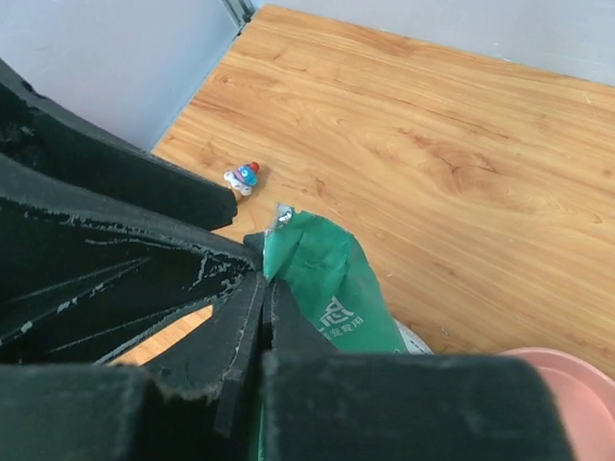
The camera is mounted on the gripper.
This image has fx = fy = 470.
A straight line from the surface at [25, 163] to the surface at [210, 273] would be 2.8 inches long.
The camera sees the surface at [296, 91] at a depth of 25.8 inches.
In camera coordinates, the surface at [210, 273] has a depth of 5.4 inches.
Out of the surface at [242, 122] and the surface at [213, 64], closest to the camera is the surface at [242, 122].
